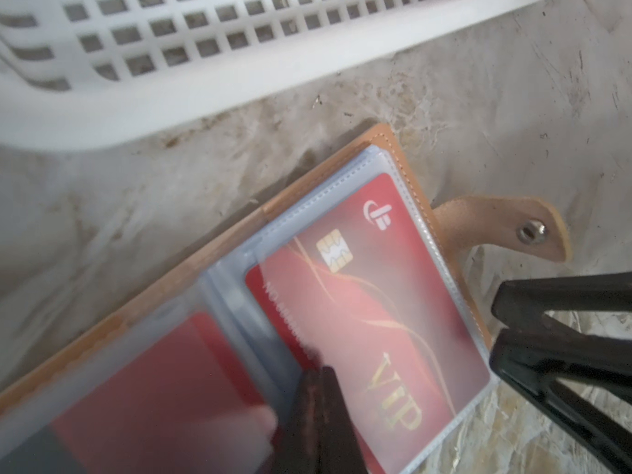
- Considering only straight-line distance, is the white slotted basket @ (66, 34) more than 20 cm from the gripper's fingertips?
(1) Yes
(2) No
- 2
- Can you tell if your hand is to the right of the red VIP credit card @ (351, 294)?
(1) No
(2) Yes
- 1
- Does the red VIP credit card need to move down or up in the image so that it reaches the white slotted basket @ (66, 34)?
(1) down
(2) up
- 2
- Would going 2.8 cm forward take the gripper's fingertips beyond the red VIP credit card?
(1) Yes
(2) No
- 1
